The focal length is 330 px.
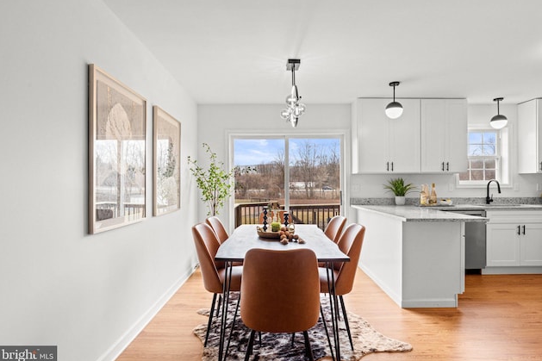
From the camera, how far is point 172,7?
225 cm

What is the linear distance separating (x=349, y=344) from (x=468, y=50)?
2737mm

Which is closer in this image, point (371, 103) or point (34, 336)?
point (34, 336)

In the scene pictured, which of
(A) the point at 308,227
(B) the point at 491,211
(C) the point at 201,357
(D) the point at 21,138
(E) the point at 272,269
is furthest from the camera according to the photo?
(B) the point at 491,211

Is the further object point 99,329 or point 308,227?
point 308,227

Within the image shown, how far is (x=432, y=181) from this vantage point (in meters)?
5.03

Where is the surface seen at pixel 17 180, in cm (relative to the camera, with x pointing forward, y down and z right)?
(145, 0, -110)

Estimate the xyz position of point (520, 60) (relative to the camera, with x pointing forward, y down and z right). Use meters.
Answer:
(3.24, -1.17, 2.44)

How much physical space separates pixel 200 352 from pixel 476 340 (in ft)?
6.96

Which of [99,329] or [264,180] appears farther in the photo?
[264,180]

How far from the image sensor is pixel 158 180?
3195 millimetres

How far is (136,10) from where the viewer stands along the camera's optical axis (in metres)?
2.29

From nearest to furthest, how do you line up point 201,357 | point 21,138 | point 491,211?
point 21,138 < point 201,357 < point 491,211

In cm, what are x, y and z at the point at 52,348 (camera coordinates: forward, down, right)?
(167, 84, -109)

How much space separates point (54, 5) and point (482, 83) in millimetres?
4316

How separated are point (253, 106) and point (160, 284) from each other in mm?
2883

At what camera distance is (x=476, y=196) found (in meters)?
5.03

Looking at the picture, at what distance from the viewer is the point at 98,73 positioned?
2.06 m

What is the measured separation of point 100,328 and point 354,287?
275cm

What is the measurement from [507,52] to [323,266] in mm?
2598

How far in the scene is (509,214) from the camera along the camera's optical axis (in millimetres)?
4392

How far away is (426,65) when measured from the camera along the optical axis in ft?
11.1

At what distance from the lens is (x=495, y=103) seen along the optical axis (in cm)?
500
